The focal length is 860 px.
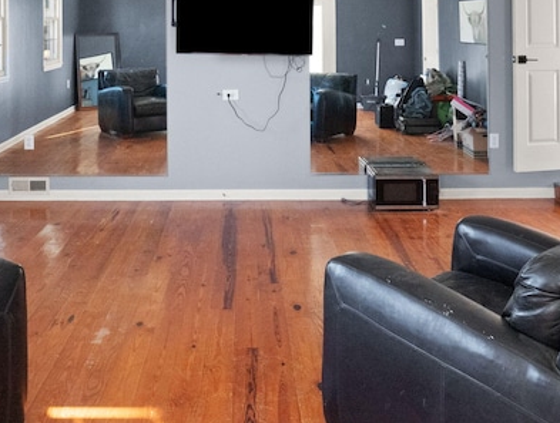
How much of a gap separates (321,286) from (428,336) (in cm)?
224

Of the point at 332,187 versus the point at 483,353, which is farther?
the point at 332,187

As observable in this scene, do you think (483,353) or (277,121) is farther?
(277,121)

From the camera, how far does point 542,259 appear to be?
6.72 feet

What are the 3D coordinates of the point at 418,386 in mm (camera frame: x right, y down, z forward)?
(348, 442, 2194)

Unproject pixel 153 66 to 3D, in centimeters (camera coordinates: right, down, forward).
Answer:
(-143, -164, 957)

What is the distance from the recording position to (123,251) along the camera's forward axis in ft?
17.0

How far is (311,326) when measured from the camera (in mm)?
3752

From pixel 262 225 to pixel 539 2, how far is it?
9.18 feet

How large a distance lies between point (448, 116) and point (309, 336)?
429 cm

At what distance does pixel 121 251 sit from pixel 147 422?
249 cm

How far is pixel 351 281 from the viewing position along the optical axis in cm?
237

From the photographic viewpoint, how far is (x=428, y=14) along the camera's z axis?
7.26 m

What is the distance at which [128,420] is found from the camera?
9.15 ft

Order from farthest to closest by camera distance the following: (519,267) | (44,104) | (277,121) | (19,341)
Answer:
(44,104)
(277,121)
(519,267)
(19,341)

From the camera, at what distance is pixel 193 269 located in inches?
187

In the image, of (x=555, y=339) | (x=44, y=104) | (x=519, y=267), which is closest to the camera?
(x=555, y=339)

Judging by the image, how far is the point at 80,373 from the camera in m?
3.19

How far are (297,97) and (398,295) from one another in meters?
4.77

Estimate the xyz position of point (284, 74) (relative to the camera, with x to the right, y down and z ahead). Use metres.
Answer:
(0.03, -1.10, 6.85)

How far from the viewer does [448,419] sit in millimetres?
2128

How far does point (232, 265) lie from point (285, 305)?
835 mm

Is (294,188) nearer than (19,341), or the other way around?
(19,341)
